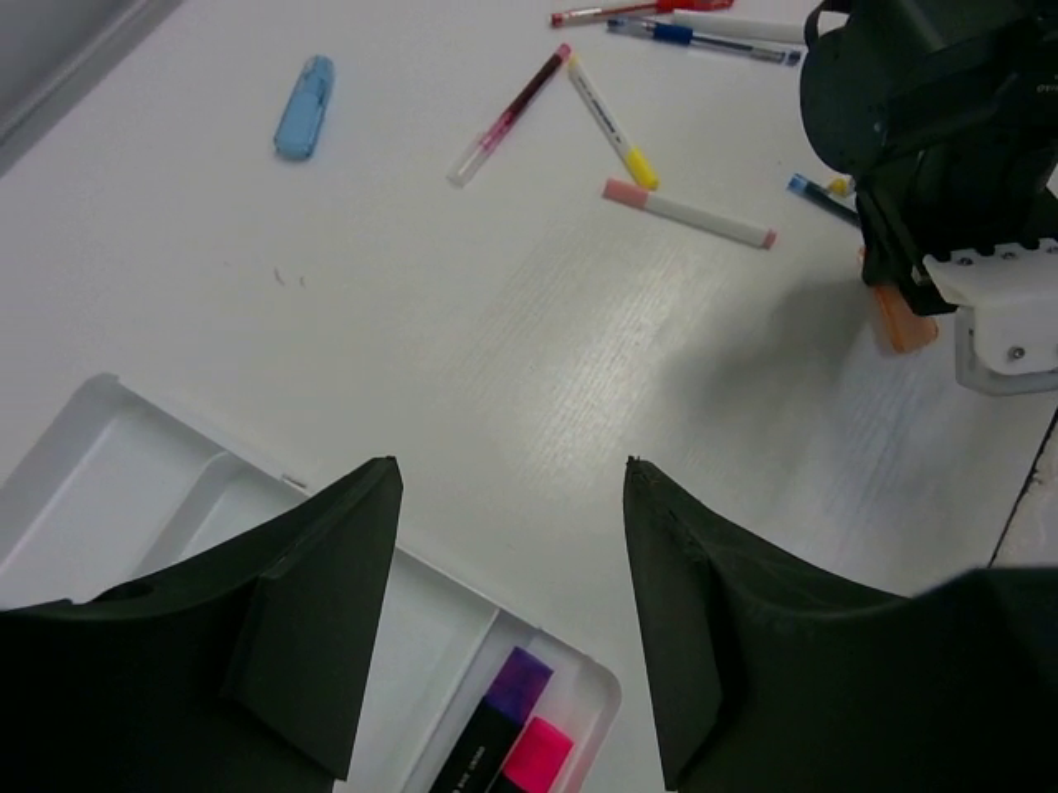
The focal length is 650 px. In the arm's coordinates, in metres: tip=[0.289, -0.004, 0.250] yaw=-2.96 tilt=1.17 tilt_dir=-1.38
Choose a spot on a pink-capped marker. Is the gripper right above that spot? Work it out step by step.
Pink-capped marker: at (619, 190)
Spot straight below the gripper: (542, 552)
Offset right in the image ≈ 0.058 m
Offset up in the image ≈ 0.246 m
Image right, in the arm's axes = (cos(yaw), sin(yaw)) = (cos(-2.96), sin(-2.96)) = (-0.984, -0.181)
Image up, in the arm's axes = (-sin(yaw), cos(yaw)) = (0.181, -0.984)
Move = offset right × image right + offset up × image up = 0.058 × (-0.984, -0.181) + 0.246 × (0.181, -0.984) = (-0.013, -0.253) m
Goal = tip + move = (0.289, -0.004) + (-0.013, -0.253) = (0.276, -0.257) m
Distance to move = √((-0.013)² + (-0.253)²) = 0.253 m
Lined up (within 0.02 m)? 0.253 ≥ 0.02, so no
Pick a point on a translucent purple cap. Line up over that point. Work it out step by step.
Translucent purple cap: at (519, 684)
Spot straight below the gripper: (542, 552)
Offset right in the image ≈ -0.013 m
Offset up in the image ≈ -0.072 m
Image right, in the arm's axes = (cos(yaw), sin(yaw)) = (cos(-2.96), sin(-2.96)) = (-0.984, -0.181)
Image up, in the arm's axes = (-sin(yaw), cos(yaw)) = (0.181, -0.984)
Move = offset right × image right + offset up × image up = -0.013 × (-0.984, -0.181) + (-0.072) × (0.181, -0.984) = (0.000, 0.073) m
Goal = tip + move = (0.289, -0.004) + (0.000, 0.073) = (0.289, 0.069) m
Distance to move = √(0.000² + 0.073²) = 0.073 m
Lined up already (within 0.02 m)? 0.073 ≥ 0.02, so no
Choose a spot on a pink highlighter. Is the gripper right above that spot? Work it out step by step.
Pink highlighter: at (534, 764)
Spot straight below the gripper: (542, 552)
Offset right in the image ≈ -0.005 m
Offset up in the image ≈ -0.111 m
Image right, in the arm's axes = (cos(yaw), sin(yaw)) = (cos(-2.96), sin(-2.96)) = (-0.984, -0.181)
Image up, in the arm's axes = (-sin(yaw), cos(yaw)) = (0.181, -0.984)
Move = offset right × image right + offset up × image up = -0.005 × (-0.984, -0.181) + (-0.111) × (0.181, -0.984) = (-0.015, 0.110) m
Goal = tip + move = (0.289, -0.004) + (-0.015, 0.110) = (0.274, 0.106) m
Distance to move = √((-0.015)² + 0.110²) = 0.111 m
Lined up (within 0.02 m)? 0.111 ≥ 0.02, so no
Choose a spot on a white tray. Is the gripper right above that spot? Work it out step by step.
White tray: at (123, 491)
Spot straight below the gripper: (542, 552)
Offset right in the image ≈ -0.256 m
Offset up in the image ≈ 0.039 m
Image right, in the arm's axes = (cos(yaw), sin(yaw)) = (cos(-2.96), sin(-2.96)) = (-0.984, -0.181)
Image up, in the arm's axes = (-sin(yaw), cos(yaw)) = (0.181, -0.984)
Move = offset right × image right + offset up × image up = -0.256 × (-0.984, -0.181) + 0.039 × (0.181, -0.984) = (0.259, 0.008) m
Goal = tip + move = (0.289, -0.004) + (0.259, 0.008) = (0.548, 0.004) m
Distance to move = √(0.259² + 0.008²) = 0.259 m
Lined up (within 0.02 m)? 0.259 ≥ 0.02, so no
